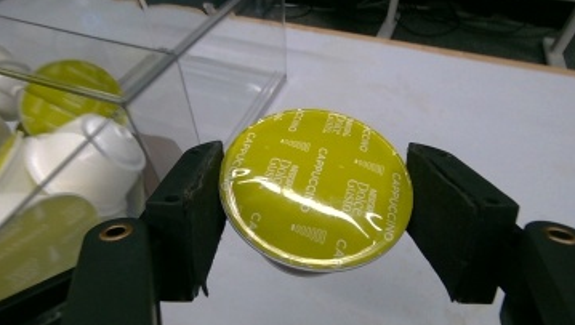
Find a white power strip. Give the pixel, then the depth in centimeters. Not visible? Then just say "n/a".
n/a
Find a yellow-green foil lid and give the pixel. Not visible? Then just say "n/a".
<316, 186>
